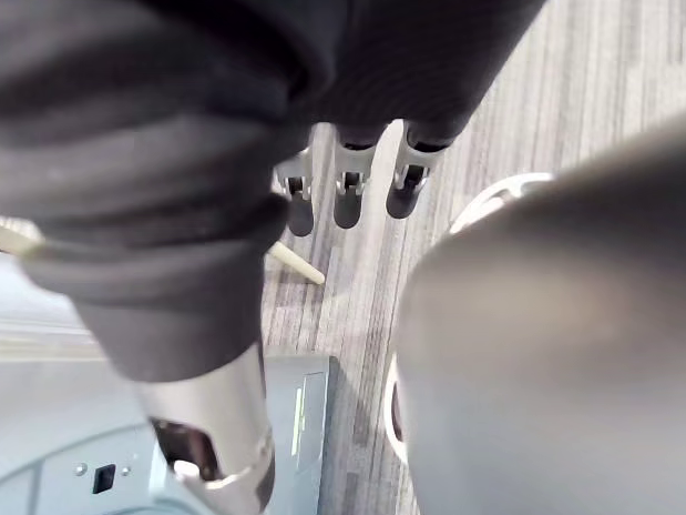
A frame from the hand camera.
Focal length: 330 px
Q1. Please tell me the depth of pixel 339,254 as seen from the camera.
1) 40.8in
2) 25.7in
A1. 2)

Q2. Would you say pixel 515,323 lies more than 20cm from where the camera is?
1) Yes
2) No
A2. 2)

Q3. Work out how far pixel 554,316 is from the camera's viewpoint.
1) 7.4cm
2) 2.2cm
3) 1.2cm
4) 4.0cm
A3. 1)

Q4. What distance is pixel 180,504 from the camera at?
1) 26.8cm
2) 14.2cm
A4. 1)

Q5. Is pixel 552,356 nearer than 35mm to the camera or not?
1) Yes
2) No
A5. 2)

